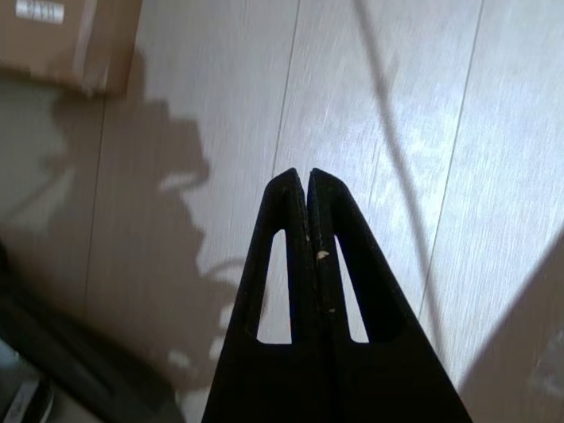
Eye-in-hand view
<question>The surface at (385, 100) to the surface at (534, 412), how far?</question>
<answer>43.0 cm</answer>
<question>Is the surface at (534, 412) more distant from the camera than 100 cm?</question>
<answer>no</answer>
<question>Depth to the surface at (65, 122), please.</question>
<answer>Close to 58.1 cm.</answer>
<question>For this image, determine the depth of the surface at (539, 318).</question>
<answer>Roughly 63.3 cm from the viewpoint.</answer>
